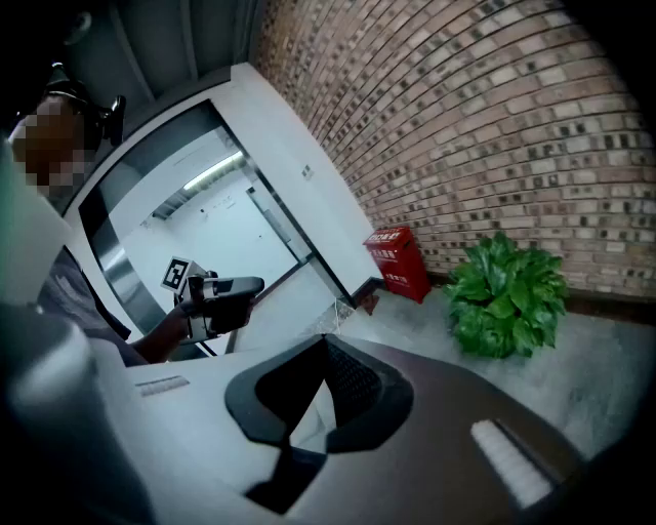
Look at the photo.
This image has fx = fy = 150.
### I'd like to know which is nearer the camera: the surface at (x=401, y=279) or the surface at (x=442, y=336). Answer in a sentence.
Of the surface at (x=442, y=336) and the surface at (x=401, y=279), the one nearer the lens is the surface at (x=442, y=336).

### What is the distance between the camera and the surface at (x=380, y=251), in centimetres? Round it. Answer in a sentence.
The surface at (x=380, y=251) is at a depth of 114 cm.

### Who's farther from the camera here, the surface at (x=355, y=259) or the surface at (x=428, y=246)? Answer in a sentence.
In terms of distance to the camera, between the surface at (x=355, y=259) and the surface at (x=428, y=246) the larger belongs to the surface at (x=355, y=259).

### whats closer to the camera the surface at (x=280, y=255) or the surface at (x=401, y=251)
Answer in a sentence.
Out of the surface at (x=280, y=255) and the surface at (x=401, y=251), closest to the camera is the surface at (x=401, y=251).

